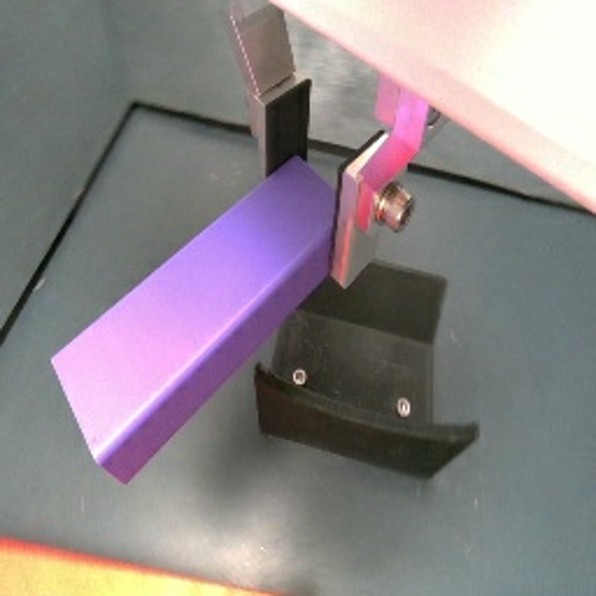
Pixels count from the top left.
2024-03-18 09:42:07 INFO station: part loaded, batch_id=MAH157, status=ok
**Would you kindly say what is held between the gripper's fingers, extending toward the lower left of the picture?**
It is a smooth purple rectangular block.

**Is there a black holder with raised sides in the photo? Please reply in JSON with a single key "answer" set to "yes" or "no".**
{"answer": "yes"}

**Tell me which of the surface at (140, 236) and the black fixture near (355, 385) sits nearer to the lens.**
the black fixture near (355, 385)

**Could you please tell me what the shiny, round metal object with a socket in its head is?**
A metal bolt

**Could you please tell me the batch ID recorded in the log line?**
MAH157

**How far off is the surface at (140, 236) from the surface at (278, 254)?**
around 8.9in

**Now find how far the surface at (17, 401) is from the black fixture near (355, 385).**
around 9.7in

